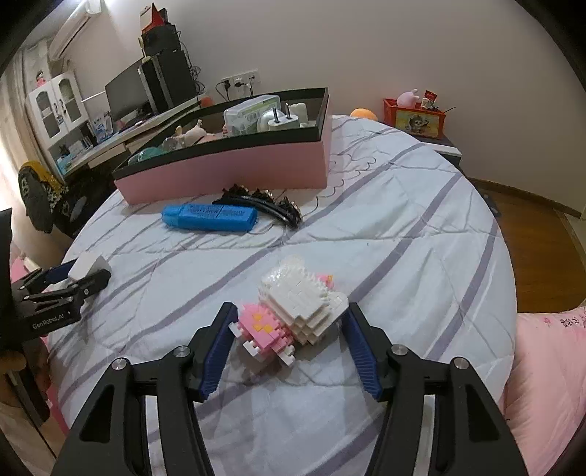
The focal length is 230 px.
Camera distance of point (214, 422), in millimeters? Number only.
83
Estimate the distance between the camera and point (167, 361). (Unit: millimeters) Number only.
67
What is the Euclidean distance between point (200, 378) and point (383, 178), in millimeters? Number only.
206
Estimate the real-world distance between point (167, 361) and point (347, 280). (Unit: millimeters) Number only.
102
Point (383, 178): less than 100 millimetres from camera? Answer yes or no.
No.
